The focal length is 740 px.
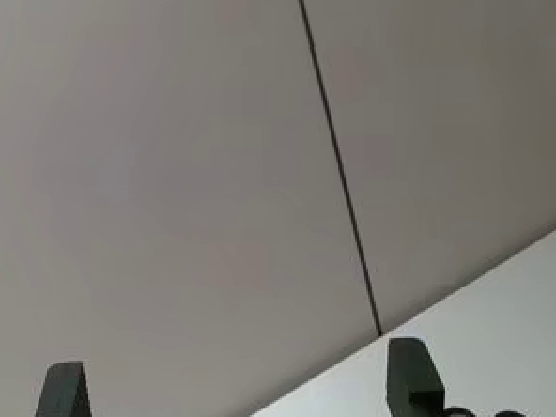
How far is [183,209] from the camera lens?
1.674 feet

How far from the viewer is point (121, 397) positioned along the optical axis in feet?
1.707

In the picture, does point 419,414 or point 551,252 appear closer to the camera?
point 419,414

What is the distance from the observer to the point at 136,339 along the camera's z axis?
1.691 ft

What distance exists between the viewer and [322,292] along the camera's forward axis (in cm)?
59.7

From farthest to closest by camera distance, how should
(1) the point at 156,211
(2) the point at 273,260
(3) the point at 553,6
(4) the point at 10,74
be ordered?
(3) the point at 553,6
(2) the point at 273,260
(1) the point at 156,211
(4) the point at 10,74

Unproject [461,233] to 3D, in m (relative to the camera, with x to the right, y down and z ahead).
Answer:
(0.158, 0.020, 0.667)

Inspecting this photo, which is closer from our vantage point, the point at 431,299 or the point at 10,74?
the point at 10,74

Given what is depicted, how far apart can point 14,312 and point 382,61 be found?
1.063ft

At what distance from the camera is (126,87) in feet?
1.526

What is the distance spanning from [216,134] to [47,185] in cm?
12.2

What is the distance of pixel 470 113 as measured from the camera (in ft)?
2.091

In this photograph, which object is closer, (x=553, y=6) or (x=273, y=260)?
(x=273, y=260)

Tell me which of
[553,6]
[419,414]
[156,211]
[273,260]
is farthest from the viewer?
[553,6]

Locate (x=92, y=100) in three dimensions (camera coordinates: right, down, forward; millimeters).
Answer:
(-117, -68, 455)

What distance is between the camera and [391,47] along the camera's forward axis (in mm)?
573

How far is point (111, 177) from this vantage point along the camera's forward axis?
1.558 feet

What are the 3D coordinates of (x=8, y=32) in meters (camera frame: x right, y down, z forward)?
(-0.158, -0.103, 0.415)

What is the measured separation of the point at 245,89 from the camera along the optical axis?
0.513 metres

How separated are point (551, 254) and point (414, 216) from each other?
14.7cm

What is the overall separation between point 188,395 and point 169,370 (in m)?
0.028

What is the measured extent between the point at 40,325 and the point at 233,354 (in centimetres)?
15.3

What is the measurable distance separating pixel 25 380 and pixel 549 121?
50.0cm
